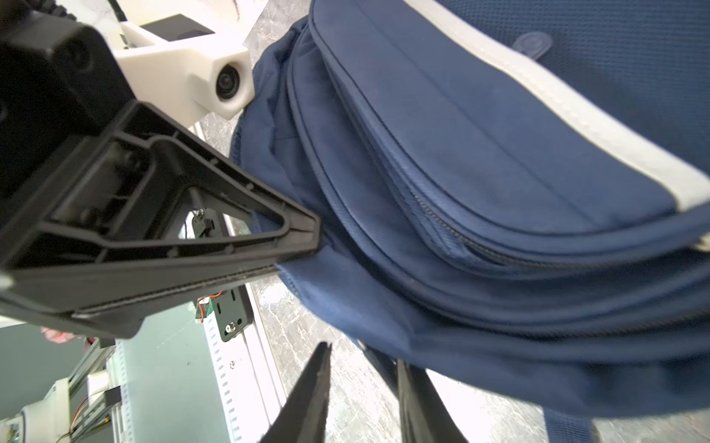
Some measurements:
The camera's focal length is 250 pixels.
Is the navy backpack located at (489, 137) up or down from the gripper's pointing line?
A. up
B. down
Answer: A
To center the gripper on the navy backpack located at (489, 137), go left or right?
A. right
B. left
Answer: A
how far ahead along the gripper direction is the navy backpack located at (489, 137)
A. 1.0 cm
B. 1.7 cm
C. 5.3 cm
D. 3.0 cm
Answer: D
